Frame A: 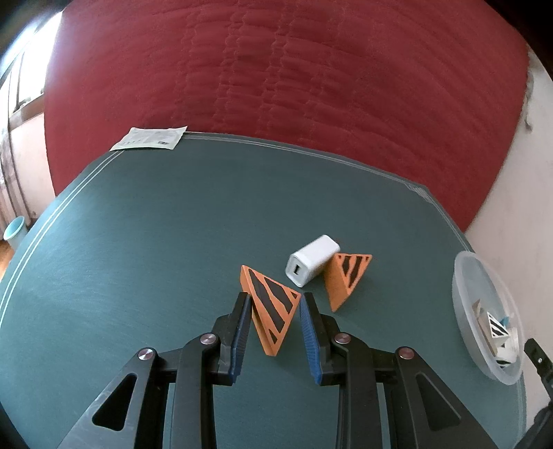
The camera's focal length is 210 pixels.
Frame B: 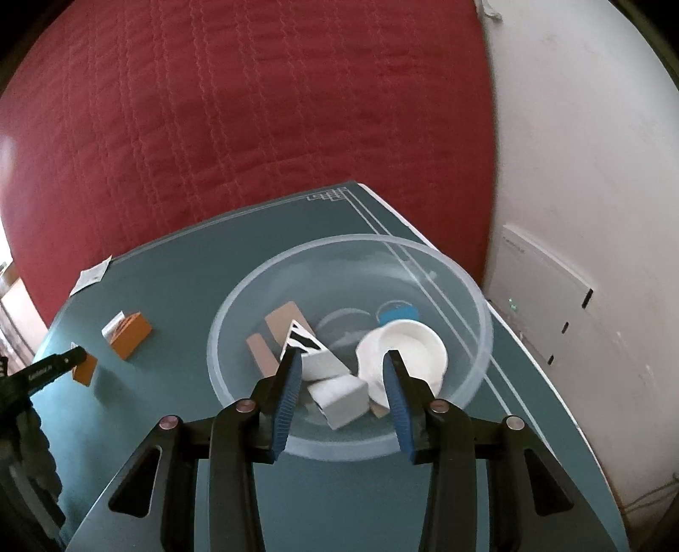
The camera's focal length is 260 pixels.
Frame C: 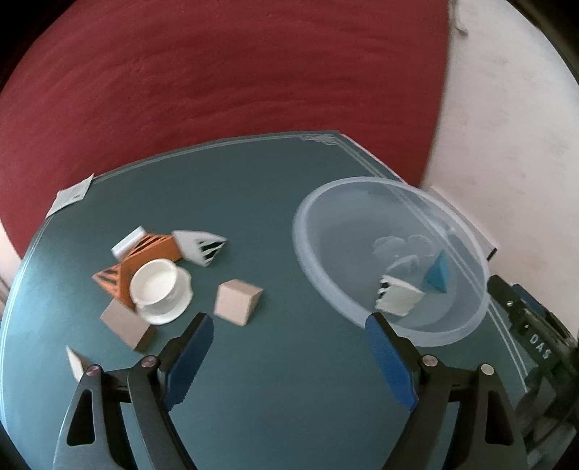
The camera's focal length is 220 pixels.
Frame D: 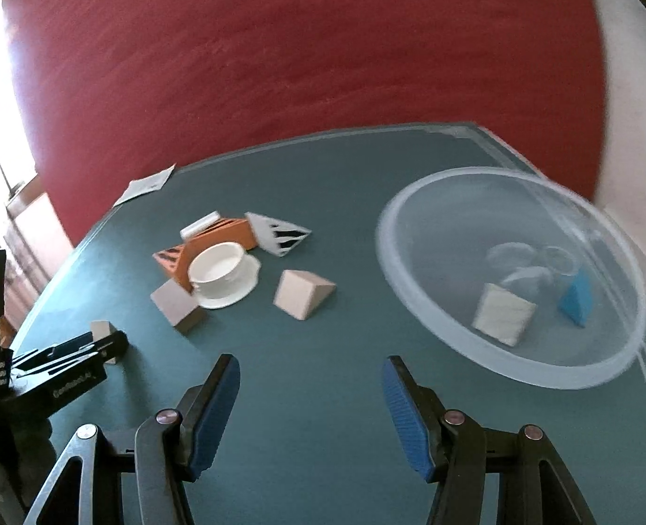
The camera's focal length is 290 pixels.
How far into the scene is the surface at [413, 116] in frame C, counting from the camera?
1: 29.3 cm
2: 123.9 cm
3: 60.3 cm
3

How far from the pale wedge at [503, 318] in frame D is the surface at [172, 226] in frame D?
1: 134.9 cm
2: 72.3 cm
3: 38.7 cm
3

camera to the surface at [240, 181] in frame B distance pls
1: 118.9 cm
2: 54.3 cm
2

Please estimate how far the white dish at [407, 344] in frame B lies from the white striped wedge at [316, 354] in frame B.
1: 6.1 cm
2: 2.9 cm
1

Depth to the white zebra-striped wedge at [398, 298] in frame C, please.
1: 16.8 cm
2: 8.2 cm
1

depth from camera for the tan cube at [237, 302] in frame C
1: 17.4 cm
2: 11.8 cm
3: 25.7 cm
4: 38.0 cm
1

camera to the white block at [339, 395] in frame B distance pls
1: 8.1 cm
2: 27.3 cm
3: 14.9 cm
3

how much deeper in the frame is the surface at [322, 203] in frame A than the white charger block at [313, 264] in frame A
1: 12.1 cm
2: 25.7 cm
1

